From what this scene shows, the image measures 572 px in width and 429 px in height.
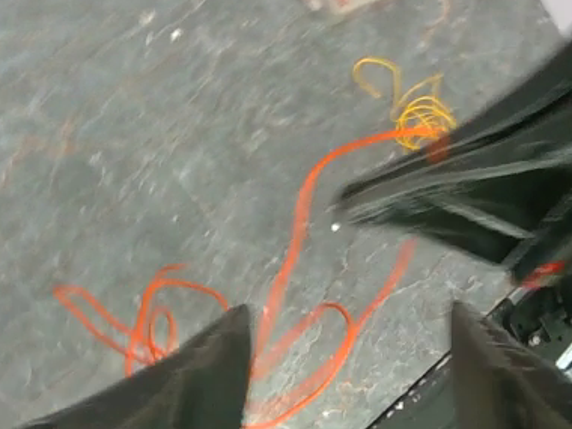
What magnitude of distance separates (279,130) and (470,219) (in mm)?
288

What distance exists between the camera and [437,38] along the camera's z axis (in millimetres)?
630

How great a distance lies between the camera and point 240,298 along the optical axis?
0.450 meters

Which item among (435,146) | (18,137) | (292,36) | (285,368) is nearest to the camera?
(435,146)

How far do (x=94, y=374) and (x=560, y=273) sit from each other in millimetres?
296

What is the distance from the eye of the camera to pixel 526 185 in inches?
9.08

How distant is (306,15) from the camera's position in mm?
559

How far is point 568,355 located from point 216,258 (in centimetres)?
37.7

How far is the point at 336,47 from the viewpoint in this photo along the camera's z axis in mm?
564

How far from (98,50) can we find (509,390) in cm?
43.8

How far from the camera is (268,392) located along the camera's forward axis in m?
0.439

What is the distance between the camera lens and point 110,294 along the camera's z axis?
0.414 metres

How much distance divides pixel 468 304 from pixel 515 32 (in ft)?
1.175

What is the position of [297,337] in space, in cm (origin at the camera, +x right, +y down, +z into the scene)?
(0.9, 9.7, 46.1)

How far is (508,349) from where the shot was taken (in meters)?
0.105

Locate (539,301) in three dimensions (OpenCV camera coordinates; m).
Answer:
(0.258, 0.089, 0.571)

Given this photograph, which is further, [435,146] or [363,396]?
[363,396]

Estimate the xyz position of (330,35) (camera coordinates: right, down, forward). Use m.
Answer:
(0.043, -0.169, 0.564)

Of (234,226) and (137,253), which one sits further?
(234,226)

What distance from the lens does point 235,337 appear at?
12.9 centimetres

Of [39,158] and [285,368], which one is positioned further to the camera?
[285,368]

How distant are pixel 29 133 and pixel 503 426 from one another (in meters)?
0.402

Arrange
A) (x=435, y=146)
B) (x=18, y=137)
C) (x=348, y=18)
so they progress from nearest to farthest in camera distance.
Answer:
(x=435, y=146)
(x=18, y=137)
(x=348, y=18)
